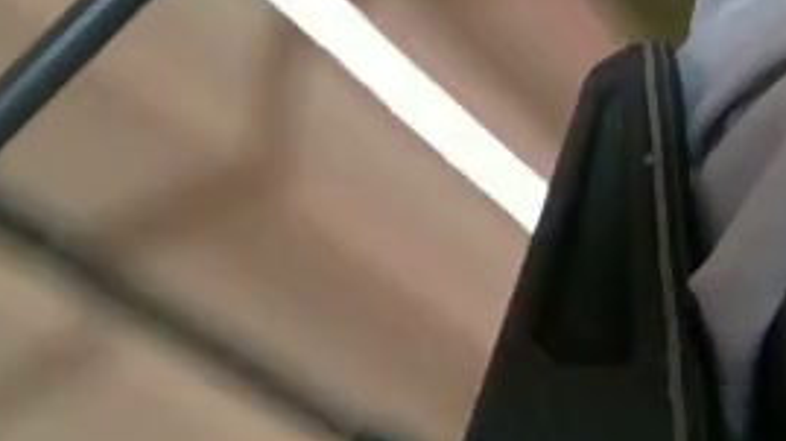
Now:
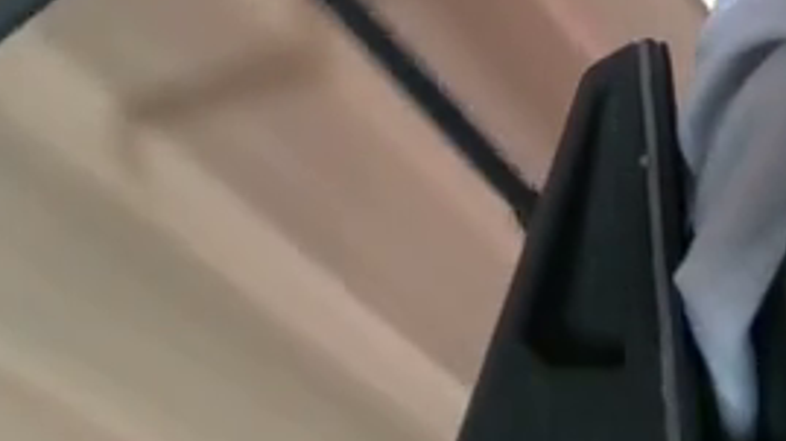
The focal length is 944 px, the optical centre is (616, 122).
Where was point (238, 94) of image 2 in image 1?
[18, 406]
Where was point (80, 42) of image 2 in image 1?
out of view
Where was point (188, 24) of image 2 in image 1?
out of view
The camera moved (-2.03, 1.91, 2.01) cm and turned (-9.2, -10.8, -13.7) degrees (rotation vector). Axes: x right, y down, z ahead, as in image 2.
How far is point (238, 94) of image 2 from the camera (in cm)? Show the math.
In image 1: (18, 406)
Lens distortion: too large to triangulate
Depth by eye ≈ 69.5 cm
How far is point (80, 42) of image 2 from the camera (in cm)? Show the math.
In image 1: out of view, so can't triangulate
Depth by eye ≈ 62.3 cm
